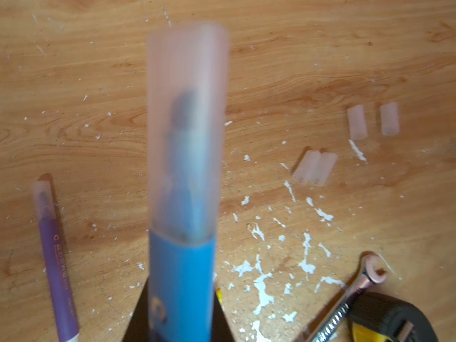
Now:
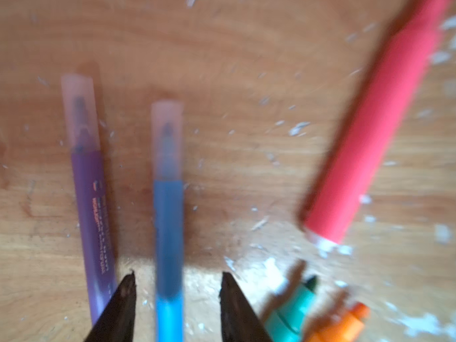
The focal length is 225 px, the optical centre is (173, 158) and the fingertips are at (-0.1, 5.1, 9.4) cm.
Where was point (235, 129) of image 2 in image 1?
[129, 191]
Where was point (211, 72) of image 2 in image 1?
[113, 166]
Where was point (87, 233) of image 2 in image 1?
[52, 268]
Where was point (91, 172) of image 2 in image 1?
[51, 230]
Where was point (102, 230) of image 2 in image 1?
[62, 264]
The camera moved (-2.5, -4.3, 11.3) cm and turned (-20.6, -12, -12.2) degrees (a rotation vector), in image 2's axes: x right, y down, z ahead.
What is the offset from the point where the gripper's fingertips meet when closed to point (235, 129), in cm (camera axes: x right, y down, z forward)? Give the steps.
Same point in image 1: (129, 191)
Lens distortion: small
With the camera's turn undone = (129, 191) rotated by (20.6, 12, 12.2) degrees = (179, 105)
Parallax in x = 179 - 235 = -56 px
Pixels from centre = 179 - 173 = 6 px
Depth = (focal length · move right - pixels from centre · move ahead) / parallax = (225 · (-2.5) - 6 · 11.3) / (-56) = (-562.5 - 67.8) / (-56) = -630.3 / (-56) = 11.3 cm
Right of the camera = (x - centre x) · depth / focal length = (235 - 173) · 11.3 / 225 = 3.1 cm
Down from the camera = (y - centre y) · depth / focal length = (129 - 158) · 11.3 / 225 = -1.5 cm
From the fingertips = (right, down, depth) - fingertips = (3.1, -1.5, 11.3) - (-0.1, 5.1, 9.4) = (3.2, -6.6, 1.9) cm
Between the fingers? no
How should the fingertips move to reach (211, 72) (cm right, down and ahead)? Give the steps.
Same point in image 1: (113, 166)
Lens distortion: small
With the camera's turn undone = (113, 166) rotated by (20.6, 12, 12.2) degrees = (168, 75)
Parallax in x = 168 - 211 = -43 px
Pixels from centre = 168 - 173 = -5 px
Depth = (focal length · move right - pixels from centre · move ahead) / parallax = (225 · (-2.5) - (-5) · 11.3) / (-43) = (-562.5 - (-56.5)) / (-43) = -506 / (-43) = 11.8 cm
Right of the camera ≈ 2.0 cm
Down from the camera ≈ -4.2 cm
From the fingertips = (right, down, depth) - fingertips = (2.0, -4.2, 11.8) - (-0.1, 5.1, 9.4) = (2.1, -9.3, 2.4) cm
Between the fingers? no
